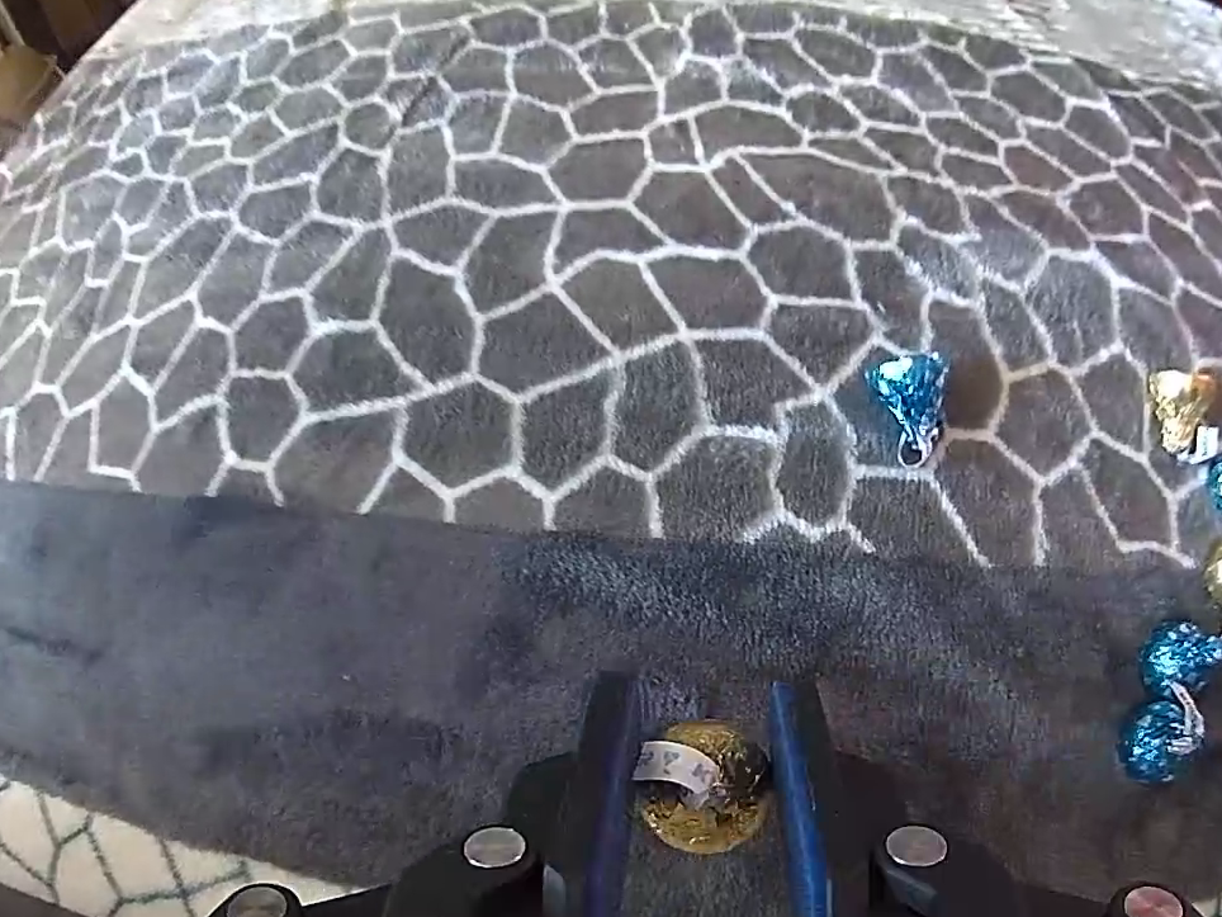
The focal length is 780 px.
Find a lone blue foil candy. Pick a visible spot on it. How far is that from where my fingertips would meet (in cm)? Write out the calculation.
Where the fingertips would meet: at (698, 706), depth ≈ 13.1 cm
Lone blue foil candy: at (910, 397), depth ≈ 19.1 cm
Forward = object depth − fingertip depth = 19.1 − 13.1 = 6.0 cm
Right of the fingertips ≈ 5.3 cm
Down from the fingertips ≈ -6.1 cm
Total distance = √(forward² + right² + down²) = √(6.0² + 5.3² + (-6.1)²) = 10.1 cm
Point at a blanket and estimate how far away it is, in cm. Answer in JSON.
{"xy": [450, 220], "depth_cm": 22.6}
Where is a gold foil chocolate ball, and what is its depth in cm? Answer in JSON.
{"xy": [705, 786], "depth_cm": 11.1}
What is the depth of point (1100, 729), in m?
0.171
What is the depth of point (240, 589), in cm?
17.9
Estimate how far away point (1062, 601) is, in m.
0.184
